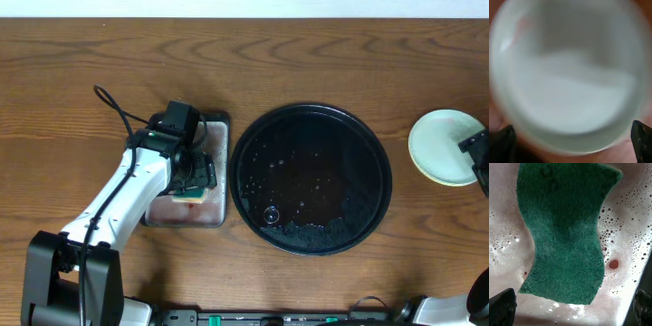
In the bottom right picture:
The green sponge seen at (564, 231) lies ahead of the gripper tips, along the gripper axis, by 3 centimeters.
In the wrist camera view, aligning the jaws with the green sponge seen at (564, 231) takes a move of 1 centimeter to the left and 3 centimeters up.
